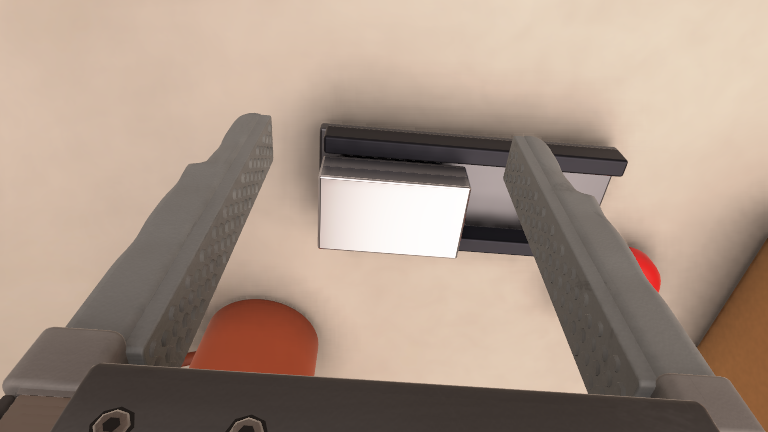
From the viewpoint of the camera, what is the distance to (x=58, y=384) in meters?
0.067

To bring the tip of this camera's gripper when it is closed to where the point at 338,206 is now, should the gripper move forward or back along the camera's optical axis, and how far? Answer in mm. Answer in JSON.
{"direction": "forward", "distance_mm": 125}

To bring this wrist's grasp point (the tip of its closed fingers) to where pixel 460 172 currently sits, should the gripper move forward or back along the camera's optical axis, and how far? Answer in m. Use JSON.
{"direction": "forward", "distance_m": 0.131}

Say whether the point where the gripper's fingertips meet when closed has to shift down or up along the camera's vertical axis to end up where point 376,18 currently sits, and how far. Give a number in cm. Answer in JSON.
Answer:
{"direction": "up", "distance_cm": 9.5}

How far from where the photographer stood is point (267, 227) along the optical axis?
376 mm

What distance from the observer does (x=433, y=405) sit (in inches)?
2.40

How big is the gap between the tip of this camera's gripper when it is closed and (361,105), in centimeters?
16.3

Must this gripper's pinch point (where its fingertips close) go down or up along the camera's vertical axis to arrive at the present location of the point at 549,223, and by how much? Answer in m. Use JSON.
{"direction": "down", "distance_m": 0.025}

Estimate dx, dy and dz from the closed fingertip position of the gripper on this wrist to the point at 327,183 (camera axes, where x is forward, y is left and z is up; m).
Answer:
(0.116, 0.035, -0.005)

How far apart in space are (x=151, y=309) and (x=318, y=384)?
4.0 cm

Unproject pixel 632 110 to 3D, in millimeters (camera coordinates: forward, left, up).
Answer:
(320, -164, 70)

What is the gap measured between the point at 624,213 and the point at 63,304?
0.471 metres

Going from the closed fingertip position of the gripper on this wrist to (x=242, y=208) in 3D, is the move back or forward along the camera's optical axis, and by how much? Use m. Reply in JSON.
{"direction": "back", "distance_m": 0.037}

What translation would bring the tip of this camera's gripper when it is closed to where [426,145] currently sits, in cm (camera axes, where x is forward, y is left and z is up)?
(13.1, -2.4, 2.0)

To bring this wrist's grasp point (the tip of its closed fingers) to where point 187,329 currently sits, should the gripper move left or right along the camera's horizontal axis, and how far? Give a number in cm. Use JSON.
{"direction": "left", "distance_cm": 4.2}

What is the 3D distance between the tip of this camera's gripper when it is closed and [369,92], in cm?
16.0

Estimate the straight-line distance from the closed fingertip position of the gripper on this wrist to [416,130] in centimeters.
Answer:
16.8

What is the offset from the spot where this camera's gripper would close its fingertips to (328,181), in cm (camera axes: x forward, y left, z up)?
(11.5, 3.5, -0.3)

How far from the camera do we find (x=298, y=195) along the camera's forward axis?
36.0cm

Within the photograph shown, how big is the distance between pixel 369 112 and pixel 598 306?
0.816 ft
